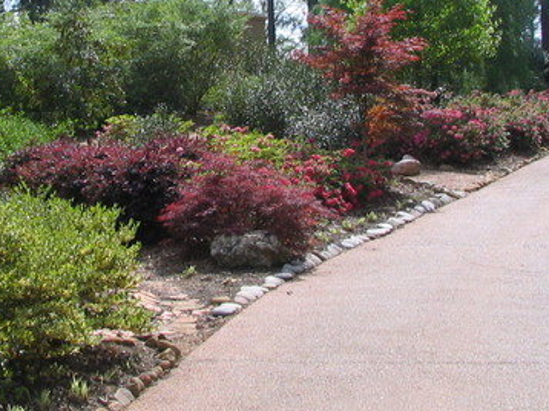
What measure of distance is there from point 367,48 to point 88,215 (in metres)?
6.76

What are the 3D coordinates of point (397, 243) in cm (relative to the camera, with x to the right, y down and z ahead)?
(130, 39, 999)

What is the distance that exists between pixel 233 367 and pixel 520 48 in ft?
74.0

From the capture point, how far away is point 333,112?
49.2 ft

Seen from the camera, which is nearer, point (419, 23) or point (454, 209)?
point (454, 209)

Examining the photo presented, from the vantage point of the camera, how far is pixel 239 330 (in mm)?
6567

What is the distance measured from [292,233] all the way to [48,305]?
157 inches

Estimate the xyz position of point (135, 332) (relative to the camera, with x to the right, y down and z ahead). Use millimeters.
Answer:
(-921, 836, 5996)

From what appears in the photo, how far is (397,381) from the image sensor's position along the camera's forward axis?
5.42 meters

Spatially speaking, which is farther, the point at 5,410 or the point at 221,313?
the point at 221,313

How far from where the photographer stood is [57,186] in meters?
9.95

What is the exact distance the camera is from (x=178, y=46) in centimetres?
1754

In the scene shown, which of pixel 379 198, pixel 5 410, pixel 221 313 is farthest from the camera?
pixel 379 198

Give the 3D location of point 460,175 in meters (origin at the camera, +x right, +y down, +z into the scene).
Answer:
(2.98, -0.51, 15.15)

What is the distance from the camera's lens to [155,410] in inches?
197

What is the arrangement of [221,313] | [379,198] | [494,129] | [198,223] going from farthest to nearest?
[494,129] > [379,198] > [198,223] > [221,313]

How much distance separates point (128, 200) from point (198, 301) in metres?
2.57

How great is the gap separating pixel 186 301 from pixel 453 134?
9.66m

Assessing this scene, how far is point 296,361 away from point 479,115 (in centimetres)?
1226

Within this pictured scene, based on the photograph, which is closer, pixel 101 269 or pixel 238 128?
pixel 101 269

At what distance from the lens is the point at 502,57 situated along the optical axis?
2604 cm

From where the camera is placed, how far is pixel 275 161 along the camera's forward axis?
10.8 meters

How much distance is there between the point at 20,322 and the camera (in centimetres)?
499
